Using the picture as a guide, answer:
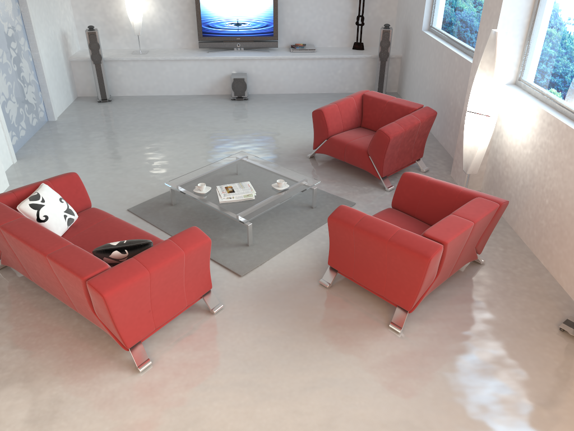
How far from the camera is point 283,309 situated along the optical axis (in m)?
3.87

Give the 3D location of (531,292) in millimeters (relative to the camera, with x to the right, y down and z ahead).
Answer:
(2001, 626, 4065)

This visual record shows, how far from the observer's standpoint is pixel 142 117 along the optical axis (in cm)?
757

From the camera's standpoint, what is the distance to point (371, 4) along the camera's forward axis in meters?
8.56

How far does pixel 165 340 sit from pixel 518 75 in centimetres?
411

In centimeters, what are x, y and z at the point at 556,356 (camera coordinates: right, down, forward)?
(188, 98, 347)

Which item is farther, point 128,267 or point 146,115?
point 146,115

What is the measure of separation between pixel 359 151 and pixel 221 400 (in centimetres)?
336

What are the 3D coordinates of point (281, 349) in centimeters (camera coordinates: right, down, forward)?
(-4, 94, 351)

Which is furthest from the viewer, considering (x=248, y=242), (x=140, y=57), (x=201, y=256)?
(x=140, y=57)

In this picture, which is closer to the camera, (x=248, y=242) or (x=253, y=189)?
(x=248, y=242)

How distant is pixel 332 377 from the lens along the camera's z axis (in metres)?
3.30

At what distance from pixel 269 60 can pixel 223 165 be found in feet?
11.7

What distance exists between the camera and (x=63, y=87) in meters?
7.82

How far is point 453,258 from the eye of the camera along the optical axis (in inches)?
146

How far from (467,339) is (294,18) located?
6697mm

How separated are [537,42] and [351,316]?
10.2 ft

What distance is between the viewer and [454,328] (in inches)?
145

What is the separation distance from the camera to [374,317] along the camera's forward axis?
3.79 meters

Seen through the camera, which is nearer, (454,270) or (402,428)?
(402,428)

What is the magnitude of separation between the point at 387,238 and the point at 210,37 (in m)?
6.19

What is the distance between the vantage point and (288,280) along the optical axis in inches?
164

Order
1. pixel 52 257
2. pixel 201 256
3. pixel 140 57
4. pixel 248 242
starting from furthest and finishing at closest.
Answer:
pixel 140 57 > pixel 248 242 > pixel 201 256 > pixel 52 257
